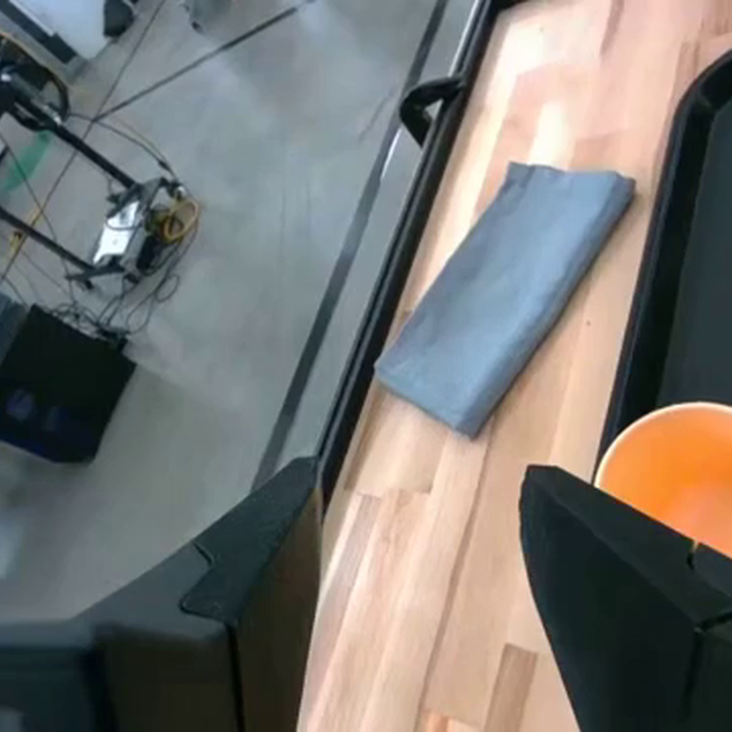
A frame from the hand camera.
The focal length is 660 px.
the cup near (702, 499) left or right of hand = right
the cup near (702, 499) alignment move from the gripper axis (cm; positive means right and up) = (17.4, -13.1)
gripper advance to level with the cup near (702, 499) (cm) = 21.4
